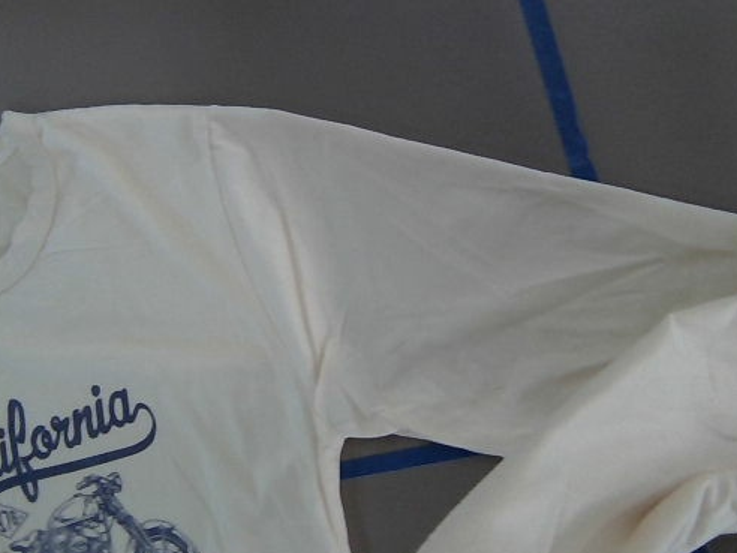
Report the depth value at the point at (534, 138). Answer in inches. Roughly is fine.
Estimated at 13 inches.
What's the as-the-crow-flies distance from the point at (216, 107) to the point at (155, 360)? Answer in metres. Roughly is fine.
0.14 metres
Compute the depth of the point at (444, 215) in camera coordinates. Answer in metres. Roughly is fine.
Roughly 0.33 metres from the viewpoint.
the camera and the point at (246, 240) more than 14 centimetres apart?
Yes
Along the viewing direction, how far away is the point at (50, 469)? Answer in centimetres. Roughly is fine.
41 centimetres.
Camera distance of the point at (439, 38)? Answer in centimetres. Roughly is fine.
Estimated at 32 centimetres.
